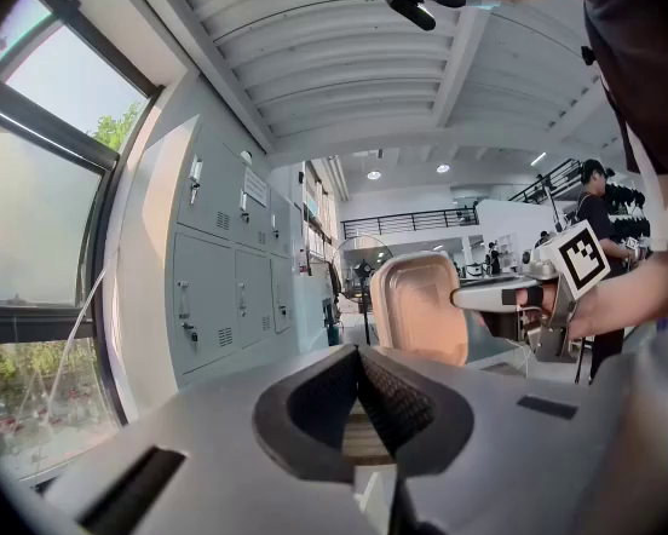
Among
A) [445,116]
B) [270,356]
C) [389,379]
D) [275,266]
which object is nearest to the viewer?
[389,379]

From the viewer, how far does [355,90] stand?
1.291 meters

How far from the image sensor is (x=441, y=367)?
7.4 cm

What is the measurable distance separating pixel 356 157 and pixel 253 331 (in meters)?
5.743

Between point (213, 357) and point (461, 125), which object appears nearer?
point (213, 357)

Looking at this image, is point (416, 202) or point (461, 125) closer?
point (461, 125)

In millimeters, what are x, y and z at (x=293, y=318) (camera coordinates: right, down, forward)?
(-288, 365, 1268)

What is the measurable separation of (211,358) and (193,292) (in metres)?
0.238

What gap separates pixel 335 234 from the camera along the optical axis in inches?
257.92

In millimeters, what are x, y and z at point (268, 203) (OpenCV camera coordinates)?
(-413, -388, 1064)

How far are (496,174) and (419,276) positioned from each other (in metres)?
8.022

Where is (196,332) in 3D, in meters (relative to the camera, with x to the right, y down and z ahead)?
(-0.452, 0.216, 0.518)

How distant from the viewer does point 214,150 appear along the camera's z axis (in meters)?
0.613

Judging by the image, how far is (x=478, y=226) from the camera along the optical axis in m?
5.606

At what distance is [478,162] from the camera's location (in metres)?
4.827

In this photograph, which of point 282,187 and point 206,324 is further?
point 282,187

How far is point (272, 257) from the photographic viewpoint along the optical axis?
108.1 cm

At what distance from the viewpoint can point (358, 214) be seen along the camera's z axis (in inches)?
261.17

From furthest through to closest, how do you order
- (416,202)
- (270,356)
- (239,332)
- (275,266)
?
(416,202) → (275,266) → (270,356) → (239,332)

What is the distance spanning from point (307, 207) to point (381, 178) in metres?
3.395

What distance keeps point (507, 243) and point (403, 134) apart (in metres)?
5.763

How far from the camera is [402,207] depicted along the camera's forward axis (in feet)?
20.450

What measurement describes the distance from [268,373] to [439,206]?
24.330 ft
